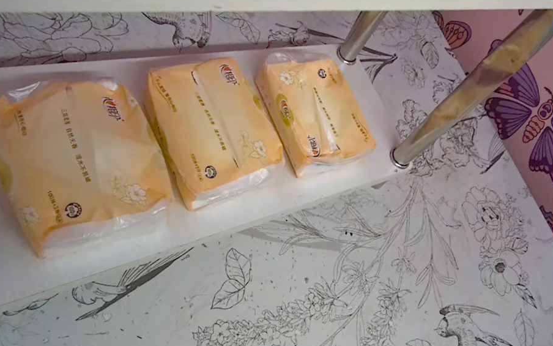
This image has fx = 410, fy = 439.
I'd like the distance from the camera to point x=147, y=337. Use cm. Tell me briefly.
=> The camera is separated from point x=147, y=337 by 40.7 centimetres.
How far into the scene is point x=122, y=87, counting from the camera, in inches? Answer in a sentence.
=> From where the picture was taken, point x=122, y=87 is about 15.8 inches away.
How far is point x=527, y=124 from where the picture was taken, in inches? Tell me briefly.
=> Point x=527, y=124 lies at roughly 28.0 inches from the camera.
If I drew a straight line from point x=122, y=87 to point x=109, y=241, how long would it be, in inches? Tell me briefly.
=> Point x=122, y=87 and point x=109, y=241 are 5.1 inches apart.
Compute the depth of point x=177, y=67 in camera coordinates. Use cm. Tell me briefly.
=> Point x=177, y=67 appears at a camera distance of 42.5 centimetres.
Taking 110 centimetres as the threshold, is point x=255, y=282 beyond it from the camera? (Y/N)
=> N
